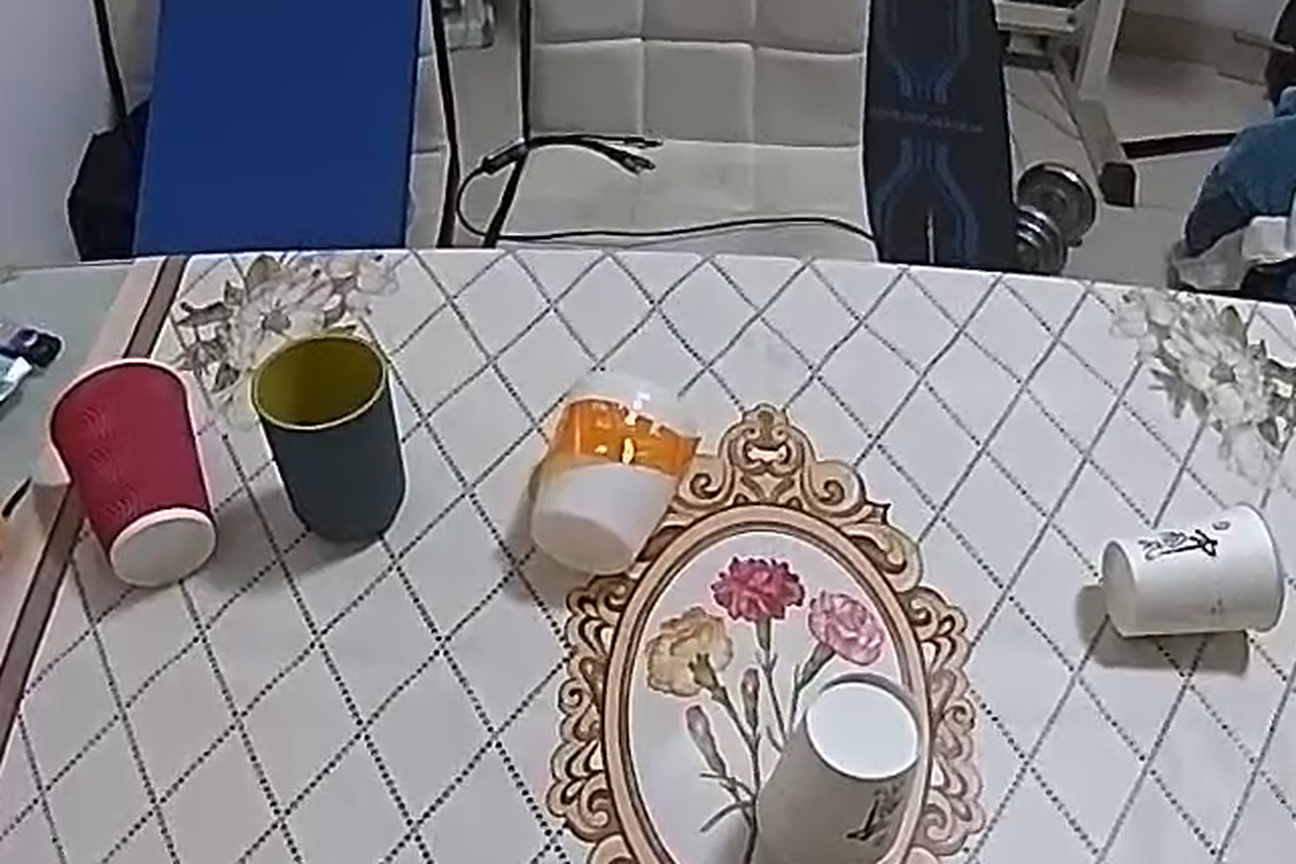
Suppose a robot must pull the white paper cup at column 845, row 784, not push it, so it lines up with the image centre. Which side of the white paper cup at column 845, row 784 should the gripper hold, left or right? Answer: left
To carry the red cup at column 136, row 472 over to the white paper cup at column 845, row 784, should the arm head toward the left side of the frame? Answer: no
Reading the photo as a north-up map, which of the white paper cup at column 845, row 784 or the red cup at column 136, row 472 would you reach first when walking in from its northern edge? Answer: the red cup
Pushing the orange-banded cup at column 613, row 476 away from the red cup at column 136, row 472: left or right, camera view? Answer: right
Printing this photo line by line beginning at the top, would the white paper cup at column 845, row 784 start printing earlier than the red cup at column 136, row 472? Answer: no
In a horizontally flipped copy of this photo, is the orange-banded cup at column 613, row 476 to the right or left of the dark green cup at column 331, row 436? Answer: left
